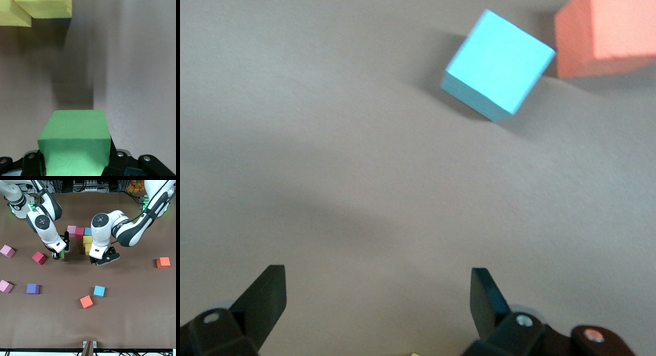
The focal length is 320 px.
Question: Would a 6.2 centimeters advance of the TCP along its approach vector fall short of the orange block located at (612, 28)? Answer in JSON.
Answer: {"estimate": true}

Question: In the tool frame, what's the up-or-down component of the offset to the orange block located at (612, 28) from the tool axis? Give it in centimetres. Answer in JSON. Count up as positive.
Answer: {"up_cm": 15.8}

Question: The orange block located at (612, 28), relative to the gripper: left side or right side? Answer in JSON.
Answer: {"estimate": "right"}

